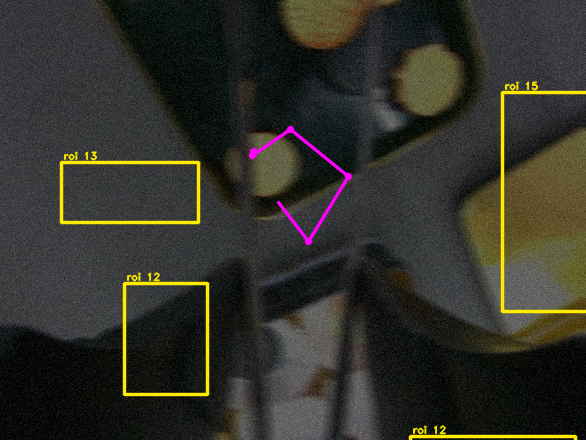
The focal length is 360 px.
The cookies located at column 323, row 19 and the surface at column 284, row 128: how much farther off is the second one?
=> 3.9 centimetres
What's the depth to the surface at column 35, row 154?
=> 22.3 centimetres
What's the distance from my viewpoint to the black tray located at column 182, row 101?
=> 22.0 centimetres
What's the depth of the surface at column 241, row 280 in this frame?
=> 13.3 centimetres
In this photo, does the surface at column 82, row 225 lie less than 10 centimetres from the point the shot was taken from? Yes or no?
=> No
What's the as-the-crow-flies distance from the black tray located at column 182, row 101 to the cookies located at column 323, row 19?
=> 9.6 centimetres
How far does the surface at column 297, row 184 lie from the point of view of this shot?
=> 24.5 centimetres
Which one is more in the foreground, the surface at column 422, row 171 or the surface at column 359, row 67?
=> The surface at column 359, row 67
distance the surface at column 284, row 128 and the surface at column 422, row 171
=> 10.6 centimetres
